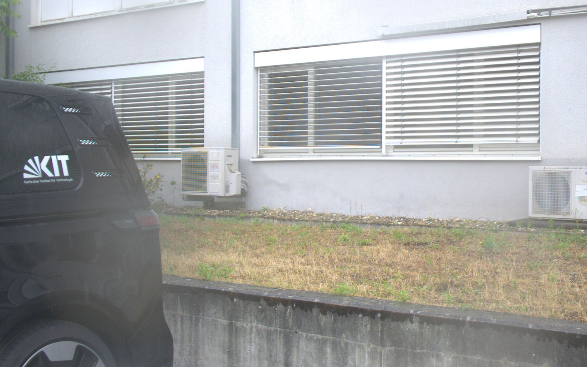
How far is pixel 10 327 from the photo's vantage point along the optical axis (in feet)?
14.7

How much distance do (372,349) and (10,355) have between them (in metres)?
1.97

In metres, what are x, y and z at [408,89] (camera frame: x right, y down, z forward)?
(1.38, -1.05, 12.31)

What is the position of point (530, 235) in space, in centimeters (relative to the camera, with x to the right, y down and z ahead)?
(230, 53, 1012)

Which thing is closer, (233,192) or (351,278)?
(351,278)

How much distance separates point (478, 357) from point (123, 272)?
1.81 meters

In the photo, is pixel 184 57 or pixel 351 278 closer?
pixel 351 278

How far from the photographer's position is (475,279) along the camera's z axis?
278 inches

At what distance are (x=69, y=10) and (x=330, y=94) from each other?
19.7ft

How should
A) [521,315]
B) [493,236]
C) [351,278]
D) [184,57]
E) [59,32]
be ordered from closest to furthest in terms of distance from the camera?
[521,315] < [351,278] < [493,236] < [184,57] < [59,32]

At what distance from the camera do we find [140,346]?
5.21 m

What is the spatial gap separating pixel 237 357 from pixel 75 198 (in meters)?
1.86

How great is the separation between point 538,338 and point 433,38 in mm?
7504

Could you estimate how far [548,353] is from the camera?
4935 millimetres

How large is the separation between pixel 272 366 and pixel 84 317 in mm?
1429

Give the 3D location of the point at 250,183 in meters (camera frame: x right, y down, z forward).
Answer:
(-0.55, 0.06, 13.95)

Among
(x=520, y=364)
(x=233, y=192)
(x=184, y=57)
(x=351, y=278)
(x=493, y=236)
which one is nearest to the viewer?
(x=520, y=364)

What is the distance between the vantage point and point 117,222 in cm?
515

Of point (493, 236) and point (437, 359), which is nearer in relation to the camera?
point (437, 359)

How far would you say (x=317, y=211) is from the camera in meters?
13.2

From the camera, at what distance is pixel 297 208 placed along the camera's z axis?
13.5m

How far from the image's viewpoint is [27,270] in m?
4.67

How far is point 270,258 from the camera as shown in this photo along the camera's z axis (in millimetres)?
8838
